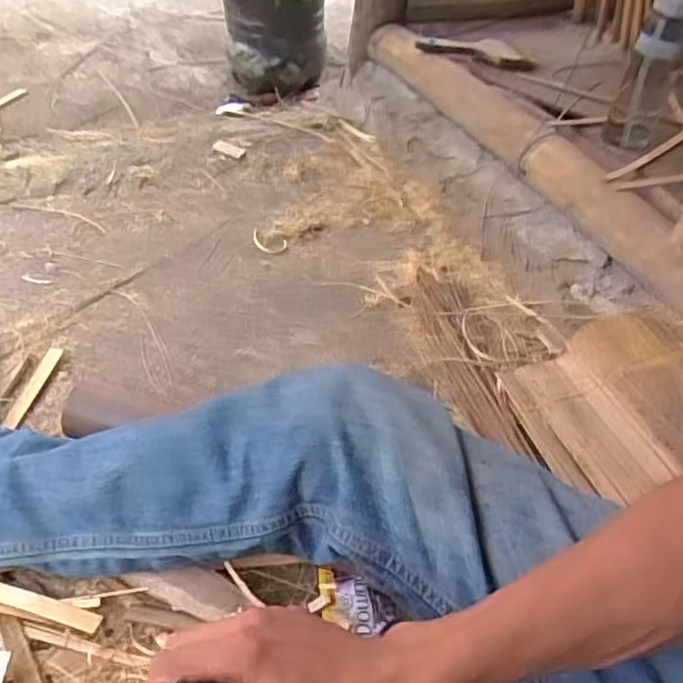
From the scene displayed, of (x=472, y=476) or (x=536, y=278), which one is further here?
(x=536, y=278)

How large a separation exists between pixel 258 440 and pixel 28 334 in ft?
1.58

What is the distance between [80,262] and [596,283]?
29.12 inches

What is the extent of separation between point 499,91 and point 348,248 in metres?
0.38

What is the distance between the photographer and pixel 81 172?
1116 millimetres

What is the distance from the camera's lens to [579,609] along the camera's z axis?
0.35 m

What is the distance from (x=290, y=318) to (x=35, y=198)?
19.07 inches

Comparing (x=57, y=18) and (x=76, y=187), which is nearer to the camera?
(x=76, y=187)

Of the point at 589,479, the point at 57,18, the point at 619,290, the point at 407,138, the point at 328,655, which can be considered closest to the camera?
the point at 328,655

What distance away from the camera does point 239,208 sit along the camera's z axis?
1122 mm

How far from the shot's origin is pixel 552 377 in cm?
81.0

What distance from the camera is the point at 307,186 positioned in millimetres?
1196

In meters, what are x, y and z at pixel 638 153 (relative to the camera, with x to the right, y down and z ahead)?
(0.436, -0.277, 0.985)

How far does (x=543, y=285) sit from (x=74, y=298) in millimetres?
681

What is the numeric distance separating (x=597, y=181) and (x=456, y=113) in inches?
12.27

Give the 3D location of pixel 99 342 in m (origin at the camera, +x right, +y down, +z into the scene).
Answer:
(-0.321, 0.001, 0.859)

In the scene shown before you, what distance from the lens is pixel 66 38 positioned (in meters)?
1.60

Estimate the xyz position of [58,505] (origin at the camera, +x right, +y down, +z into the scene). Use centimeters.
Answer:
(-24.9, 14.4, 56.9)

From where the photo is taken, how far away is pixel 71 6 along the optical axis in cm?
179.3

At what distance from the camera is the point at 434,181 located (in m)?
1.17

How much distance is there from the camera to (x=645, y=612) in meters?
0.35

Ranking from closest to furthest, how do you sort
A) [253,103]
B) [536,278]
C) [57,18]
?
[536,278]
[253,103]
[57,18]

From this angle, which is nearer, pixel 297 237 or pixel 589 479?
pixel 589 479
